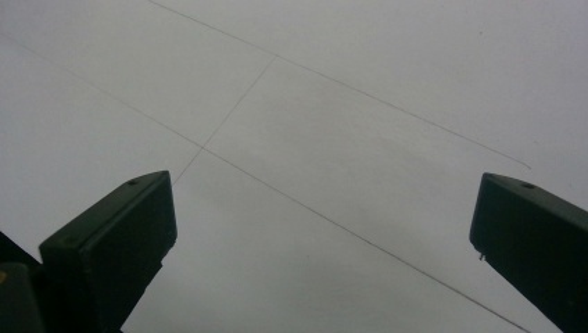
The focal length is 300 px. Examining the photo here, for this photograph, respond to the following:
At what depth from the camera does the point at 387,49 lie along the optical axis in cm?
23.1

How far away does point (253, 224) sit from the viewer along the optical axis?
182mm

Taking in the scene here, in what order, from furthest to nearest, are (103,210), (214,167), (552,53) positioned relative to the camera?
(552,53) > (214,167) > (103,210)

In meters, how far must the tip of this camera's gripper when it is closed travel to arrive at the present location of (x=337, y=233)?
0.075

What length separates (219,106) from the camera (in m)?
0.217

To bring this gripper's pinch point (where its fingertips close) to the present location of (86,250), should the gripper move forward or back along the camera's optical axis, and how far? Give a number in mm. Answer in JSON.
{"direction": "back", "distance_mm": 55}

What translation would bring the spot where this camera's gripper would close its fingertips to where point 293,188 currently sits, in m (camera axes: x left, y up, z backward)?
(0.009, -0.007, -0.077)

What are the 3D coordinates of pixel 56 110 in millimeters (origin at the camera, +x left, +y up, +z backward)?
(176, 41, -222)

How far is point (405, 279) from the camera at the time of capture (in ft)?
0.543

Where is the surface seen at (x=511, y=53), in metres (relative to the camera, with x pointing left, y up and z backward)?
(-0.163, 0.084, -0.224)

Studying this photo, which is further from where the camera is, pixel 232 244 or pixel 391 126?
pixel 391 126

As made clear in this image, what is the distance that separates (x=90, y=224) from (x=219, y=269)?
11.8 cm

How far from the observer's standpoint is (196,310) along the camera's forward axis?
0.539 feet

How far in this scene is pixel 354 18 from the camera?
0.804 feet

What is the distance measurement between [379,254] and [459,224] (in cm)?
5.2

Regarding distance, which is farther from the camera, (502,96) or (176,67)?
(176,67)

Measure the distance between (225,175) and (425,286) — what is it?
0.134 meters

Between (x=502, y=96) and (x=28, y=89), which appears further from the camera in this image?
(x=28, y=89)

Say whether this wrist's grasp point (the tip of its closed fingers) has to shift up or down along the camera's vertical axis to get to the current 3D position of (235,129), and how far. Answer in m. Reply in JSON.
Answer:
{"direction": "up", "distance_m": 0.032}

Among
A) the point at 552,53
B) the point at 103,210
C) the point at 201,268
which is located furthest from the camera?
the point at 552,53

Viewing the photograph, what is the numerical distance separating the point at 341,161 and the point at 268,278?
3.31 inches

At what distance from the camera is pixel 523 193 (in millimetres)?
73

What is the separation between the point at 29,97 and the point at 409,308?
30.0cm

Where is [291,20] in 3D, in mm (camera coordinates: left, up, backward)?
(1, 120, -247)

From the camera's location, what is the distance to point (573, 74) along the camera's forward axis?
0.702 feet

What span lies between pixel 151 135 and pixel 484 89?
237mm

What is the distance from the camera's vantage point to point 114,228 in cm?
6.5
